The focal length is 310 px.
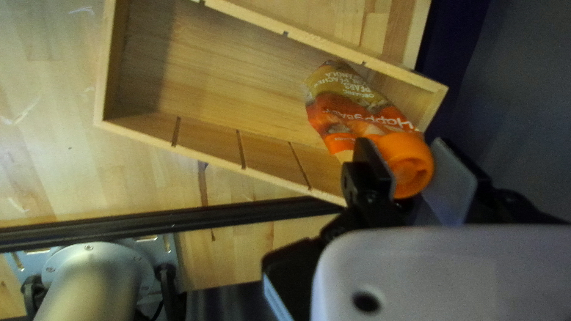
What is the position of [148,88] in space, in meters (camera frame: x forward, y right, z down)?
(0.297, -0.124, -0.064)

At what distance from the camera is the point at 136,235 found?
369 millimetres

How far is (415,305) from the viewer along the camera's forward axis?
6.8 centimetres

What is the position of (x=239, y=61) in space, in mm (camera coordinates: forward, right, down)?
(302, -39, -91)

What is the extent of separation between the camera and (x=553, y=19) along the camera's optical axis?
0.354m

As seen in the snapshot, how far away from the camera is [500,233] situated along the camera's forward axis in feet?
0.292

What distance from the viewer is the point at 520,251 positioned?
0.264 ft

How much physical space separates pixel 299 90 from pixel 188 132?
0.401ft

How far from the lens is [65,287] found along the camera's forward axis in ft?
1.166

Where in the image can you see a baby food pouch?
[351,113]

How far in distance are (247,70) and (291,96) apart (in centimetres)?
5.4

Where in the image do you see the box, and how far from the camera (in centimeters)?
(219, 77), 30.5 centimeters

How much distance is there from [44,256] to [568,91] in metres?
0.630

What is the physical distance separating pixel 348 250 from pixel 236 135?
0.247m

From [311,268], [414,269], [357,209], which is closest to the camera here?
[414,269]

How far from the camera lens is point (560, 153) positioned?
0.358m

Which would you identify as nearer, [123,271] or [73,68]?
[73,68]

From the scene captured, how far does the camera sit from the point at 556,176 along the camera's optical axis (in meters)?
0.364

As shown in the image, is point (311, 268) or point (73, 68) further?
point (73, 68)
